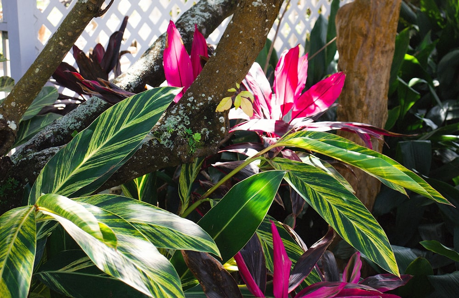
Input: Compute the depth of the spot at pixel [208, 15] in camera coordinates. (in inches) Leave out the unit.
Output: 69.9
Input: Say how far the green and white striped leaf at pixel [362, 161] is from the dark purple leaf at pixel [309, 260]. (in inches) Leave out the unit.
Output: 9.7
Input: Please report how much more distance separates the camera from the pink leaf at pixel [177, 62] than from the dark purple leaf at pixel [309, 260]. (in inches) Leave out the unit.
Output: 10.2
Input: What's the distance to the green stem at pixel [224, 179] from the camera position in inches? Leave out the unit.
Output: 46.7
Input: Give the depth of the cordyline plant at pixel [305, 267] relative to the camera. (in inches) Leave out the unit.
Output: 41.0
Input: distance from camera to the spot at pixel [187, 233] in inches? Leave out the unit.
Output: 34.3
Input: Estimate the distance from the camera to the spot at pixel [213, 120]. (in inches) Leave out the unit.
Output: 47.2
